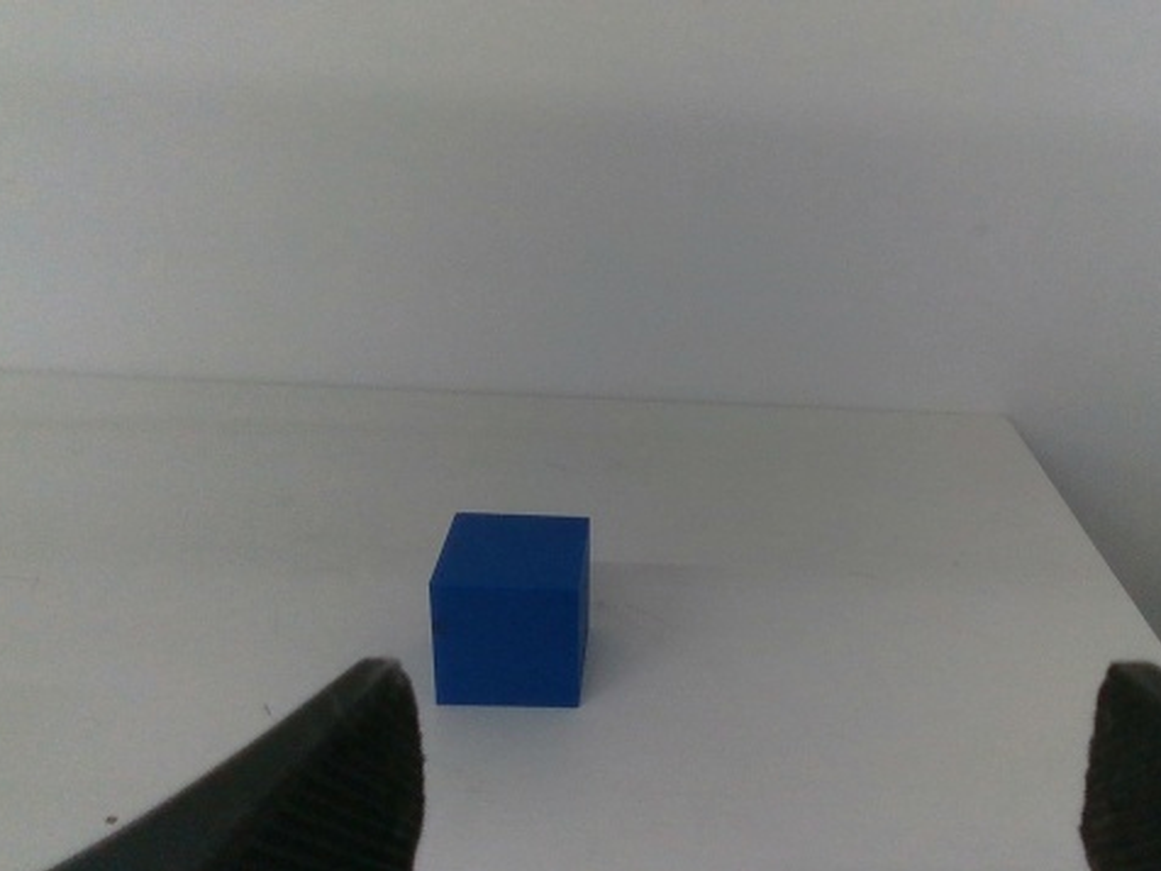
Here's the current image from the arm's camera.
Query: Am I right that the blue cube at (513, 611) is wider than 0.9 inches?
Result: Yes.
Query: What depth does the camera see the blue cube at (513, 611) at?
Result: Measured from the camera, the blue cube at (513, 611) is 37 centimetres away.
